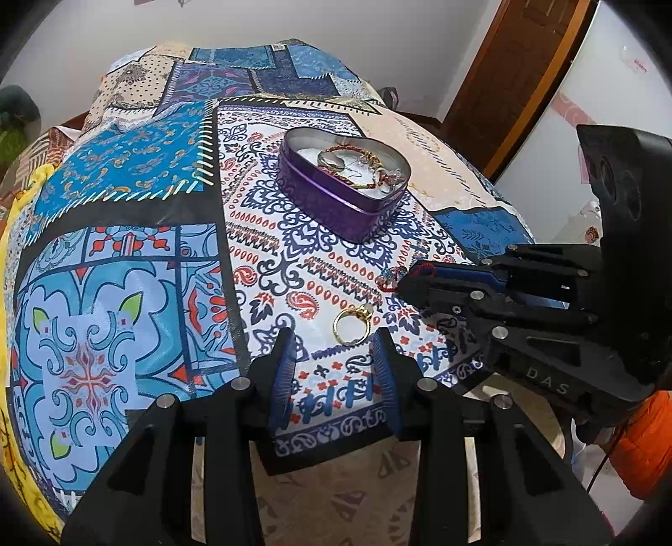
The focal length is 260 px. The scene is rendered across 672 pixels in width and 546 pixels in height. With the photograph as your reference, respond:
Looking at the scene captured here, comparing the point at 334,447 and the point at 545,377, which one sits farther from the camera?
the point at 334,447

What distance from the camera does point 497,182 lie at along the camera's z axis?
104.4 cm

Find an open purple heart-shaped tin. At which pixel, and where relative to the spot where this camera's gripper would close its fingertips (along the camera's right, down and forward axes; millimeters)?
(336, 206), offset (0, -72, 19)

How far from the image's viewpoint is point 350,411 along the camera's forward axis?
0.327ft

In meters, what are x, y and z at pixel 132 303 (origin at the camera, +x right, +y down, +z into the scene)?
(-0.108, 0.017, 0.105)

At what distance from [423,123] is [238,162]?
219.7 centimetres

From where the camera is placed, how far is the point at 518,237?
0.726ft

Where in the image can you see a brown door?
[517,72]

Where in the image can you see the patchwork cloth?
[126,177]

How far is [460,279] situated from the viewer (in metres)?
0.13

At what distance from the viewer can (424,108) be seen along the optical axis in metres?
1.76

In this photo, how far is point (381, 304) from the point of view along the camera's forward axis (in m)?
0.14

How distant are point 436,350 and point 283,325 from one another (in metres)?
0.08

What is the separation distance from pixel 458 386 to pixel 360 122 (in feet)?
1.03

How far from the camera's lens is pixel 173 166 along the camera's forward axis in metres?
0.17

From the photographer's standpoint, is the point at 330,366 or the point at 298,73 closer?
the point at 330,366

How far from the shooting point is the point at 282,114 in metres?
0.25

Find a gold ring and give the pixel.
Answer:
(352,326)

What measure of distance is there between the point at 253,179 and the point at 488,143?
1.87 meters

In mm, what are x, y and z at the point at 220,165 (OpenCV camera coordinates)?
(-96, -87, 185)
